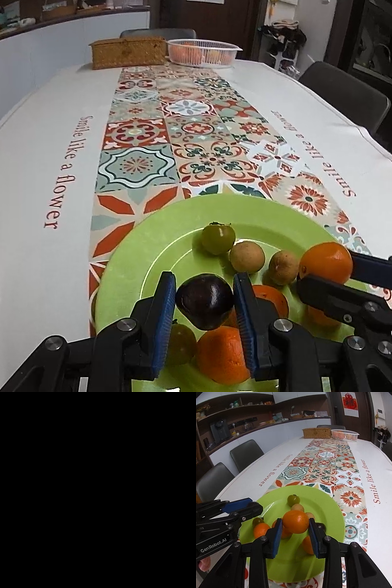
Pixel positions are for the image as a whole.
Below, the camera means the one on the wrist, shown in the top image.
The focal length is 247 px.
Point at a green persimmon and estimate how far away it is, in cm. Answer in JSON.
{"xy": [218, 239], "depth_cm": 19.9}
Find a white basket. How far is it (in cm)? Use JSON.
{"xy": [203, 50], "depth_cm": 68.2}
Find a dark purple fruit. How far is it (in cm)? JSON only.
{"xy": [205, 301], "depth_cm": 11.0}
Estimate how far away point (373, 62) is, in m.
1.870
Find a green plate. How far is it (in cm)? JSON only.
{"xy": [135, 265], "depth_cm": 18.4}
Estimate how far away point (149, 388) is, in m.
0.122
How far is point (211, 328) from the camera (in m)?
0.115
